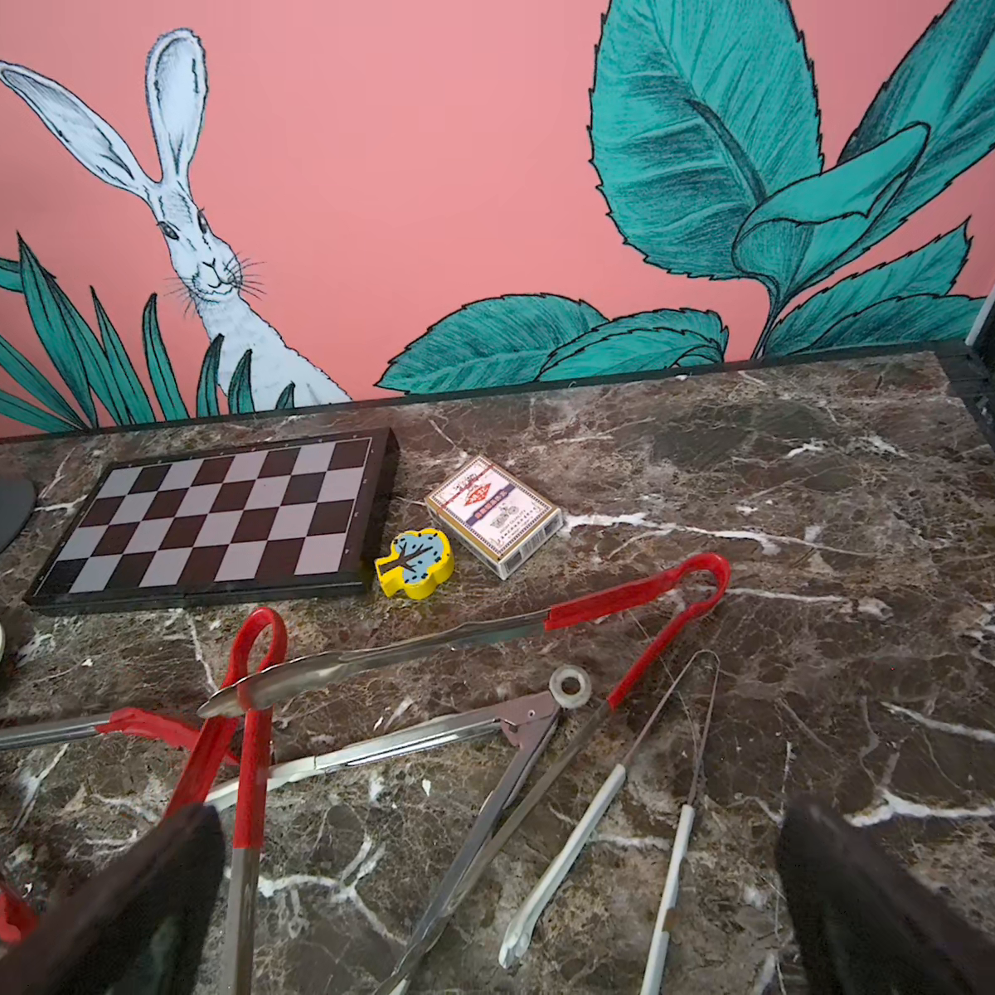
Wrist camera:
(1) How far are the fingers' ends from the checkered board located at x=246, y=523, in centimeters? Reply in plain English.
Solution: Measured from the fingertips, the checkered board located at x=246, y=523 is 39.3 centimeters away.
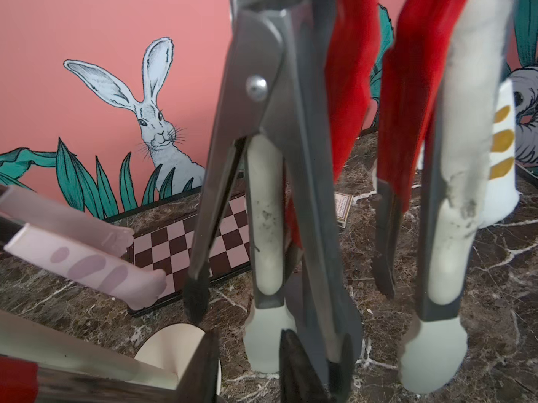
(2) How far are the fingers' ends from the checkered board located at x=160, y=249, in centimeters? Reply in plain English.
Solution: Measured from the fingertips, the checkered board located at x=160, y=249 is 40.2 centimeters away.
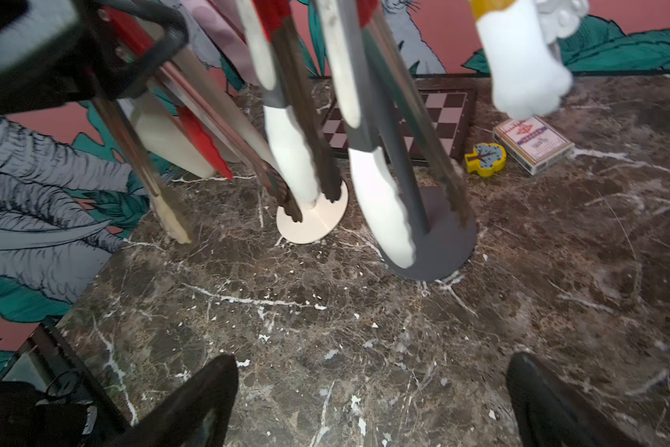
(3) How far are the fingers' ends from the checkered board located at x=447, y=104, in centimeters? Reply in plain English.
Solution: Measured from the fingertips, the checkered board located at x=447, y=104 is 44.5 centimeters away.
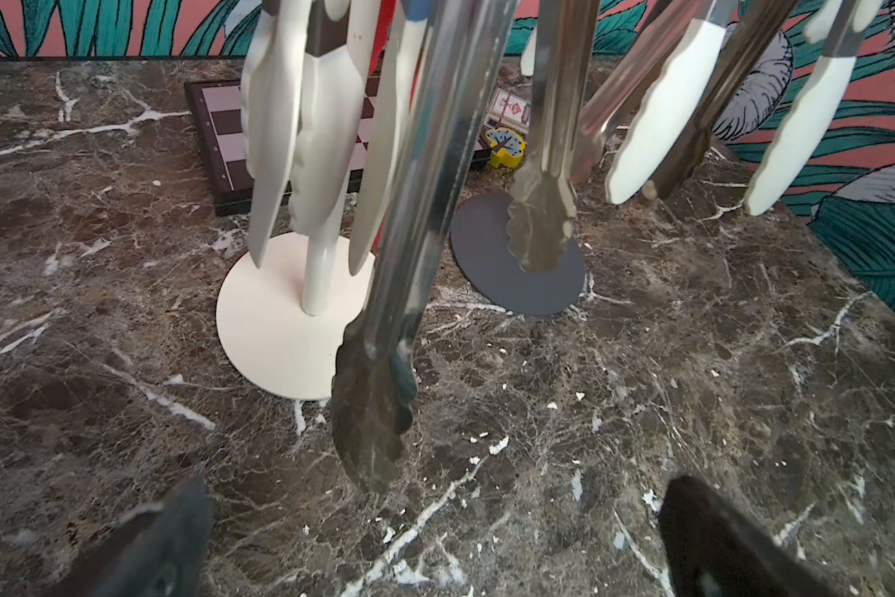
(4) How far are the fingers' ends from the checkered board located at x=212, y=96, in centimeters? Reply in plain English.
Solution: Measured from the fingertips, the checkered board located at x=212, y=96 is 43.8 centimeters away.
